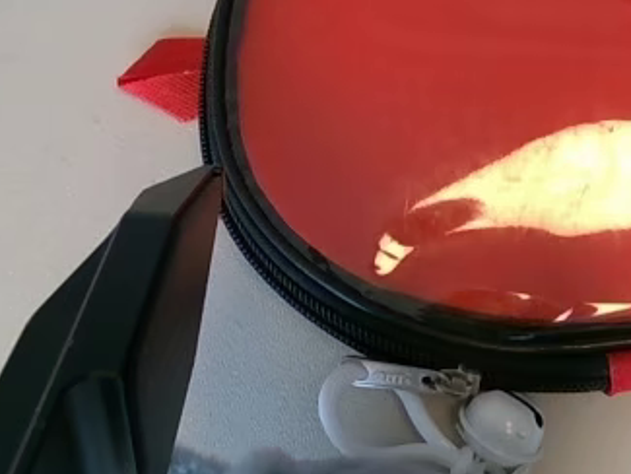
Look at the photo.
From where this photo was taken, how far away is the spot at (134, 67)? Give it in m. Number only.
0.250

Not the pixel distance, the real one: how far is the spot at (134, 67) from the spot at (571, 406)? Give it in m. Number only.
0.169

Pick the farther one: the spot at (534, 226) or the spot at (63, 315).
spot at (534, 226)

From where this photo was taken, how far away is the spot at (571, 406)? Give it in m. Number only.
0.208

